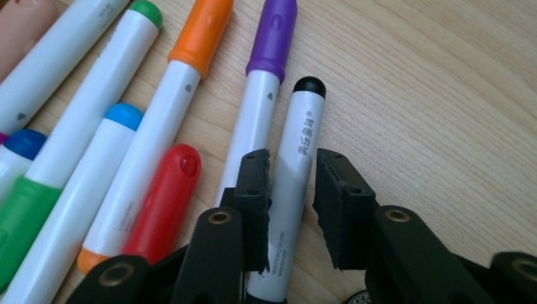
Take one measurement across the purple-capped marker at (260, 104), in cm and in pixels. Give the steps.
True size ≈ 1.4 cm
Endpoints: (242, 100), (274, 107)
Size in pixels = sqrt((274 - 242)^2 + (107 - 100)^2) = 33 px
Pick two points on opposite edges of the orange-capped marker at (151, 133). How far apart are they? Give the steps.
True size ≈ 1.3 cm
Endpoints: (140, 128), (172, 143)
Size in pixels = sqrt((172 - 140)^2 + (143 - 128)^2) = 35 px
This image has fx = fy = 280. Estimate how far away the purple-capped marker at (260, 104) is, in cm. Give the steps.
Depth = focal length * true size / size in pixels = 280 * 1.4 / 33 = 11.9 cm
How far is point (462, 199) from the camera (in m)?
0.120
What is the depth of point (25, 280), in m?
0.095
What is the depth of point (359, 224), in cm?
7.1
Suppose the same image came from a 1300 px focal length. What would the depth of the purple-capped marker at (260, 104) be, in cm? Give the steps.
Depth = focal length * true size / size in pixels = 1300 * 1.4 / 33 = 55.2 cm
